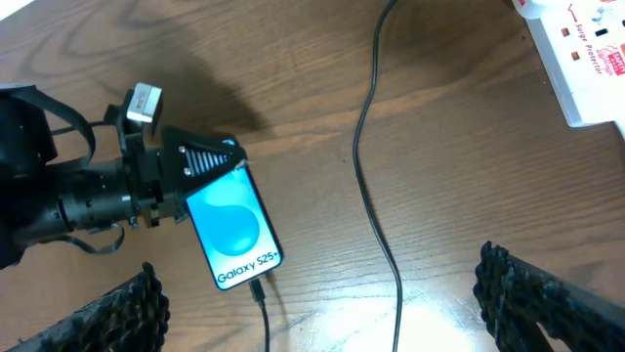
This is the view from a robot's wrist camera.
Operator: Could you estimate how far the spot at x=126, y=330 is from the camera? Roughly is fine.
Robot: 8 centimeters
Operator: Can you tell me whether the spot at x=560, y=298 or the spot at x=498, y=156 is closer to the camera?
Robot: the spot at x=560, y=298
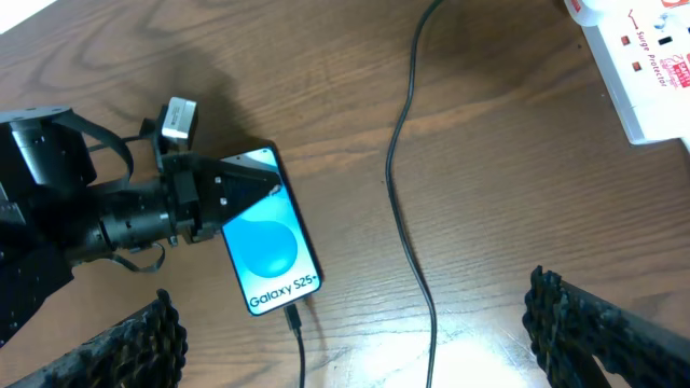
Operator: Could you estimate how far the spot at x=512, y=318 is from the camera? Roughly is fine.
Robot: 30 centimeters
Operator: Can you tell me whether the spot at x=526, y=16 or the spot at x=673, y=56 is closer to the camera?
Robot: the spot at x=673, y=56
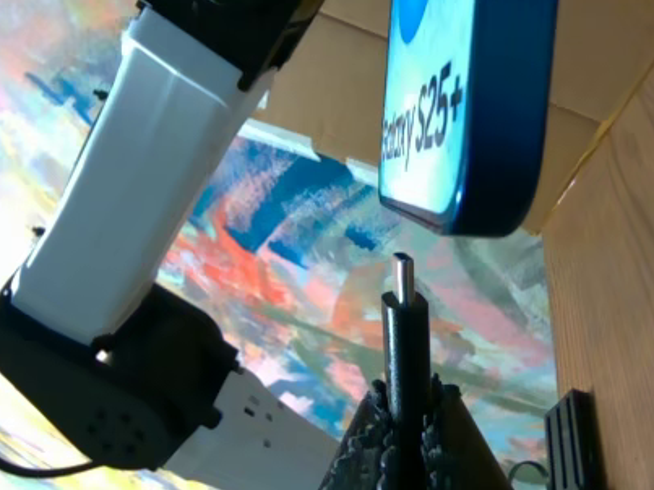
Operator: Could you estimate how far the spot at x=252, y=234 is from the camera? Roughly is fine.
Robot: 103 centimeters
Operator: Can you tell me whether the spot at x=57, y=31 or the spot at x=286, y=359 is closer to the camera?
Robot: the spot at x=57, y=31
